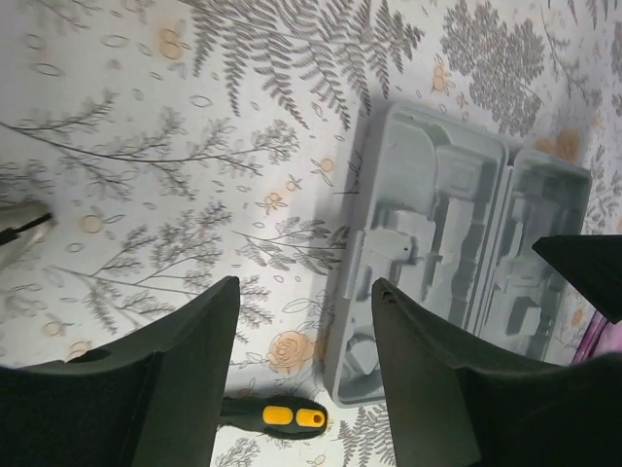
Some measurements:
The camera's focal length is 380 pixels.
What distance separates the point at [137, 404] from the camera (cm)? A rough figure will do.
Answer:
6 cm
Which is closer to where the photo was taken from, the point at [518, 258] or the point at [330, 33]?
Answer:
the point at [330, 33]
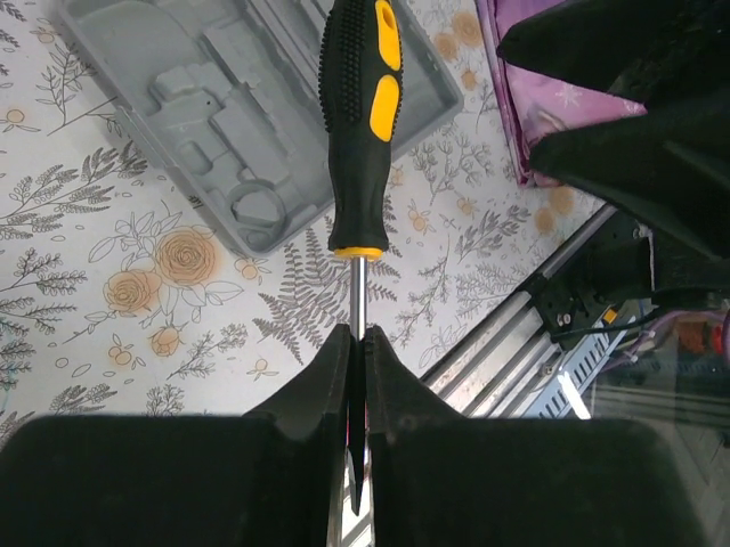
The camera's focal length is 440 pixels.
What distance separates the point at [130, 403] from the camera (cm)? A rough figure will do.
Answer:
27 cm
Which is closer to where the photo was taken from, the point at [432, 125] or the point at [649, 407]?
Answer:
the point at [432, 125]
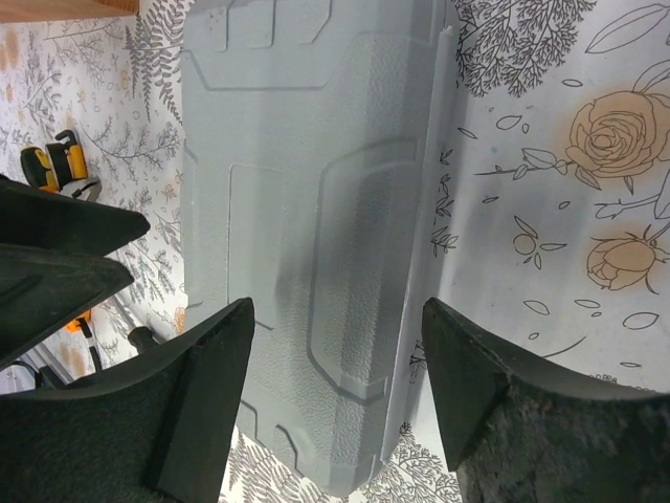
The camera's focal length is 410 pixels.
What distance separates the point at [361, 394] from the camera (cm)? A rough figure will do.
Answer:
15 cm
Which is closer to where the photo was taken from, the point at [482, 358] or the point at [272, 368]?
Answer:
the point at [482, 358]
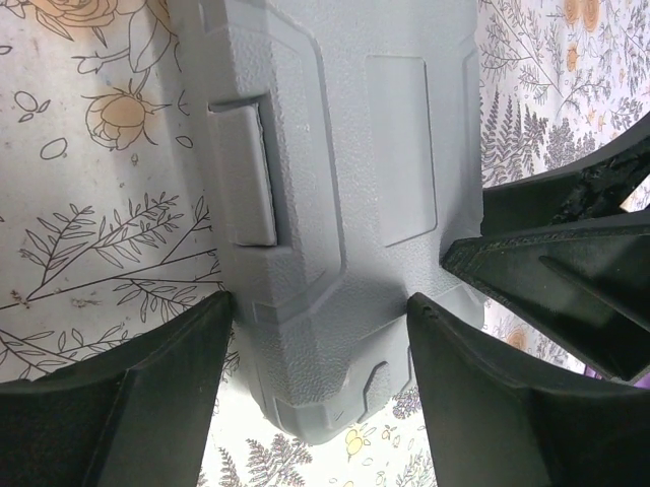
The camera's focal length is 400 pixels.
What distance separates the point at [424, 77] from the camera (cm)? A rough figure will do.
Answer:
14 cm
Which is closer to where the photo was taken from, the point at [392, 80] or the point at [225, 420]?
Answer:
the point at [392, 80]
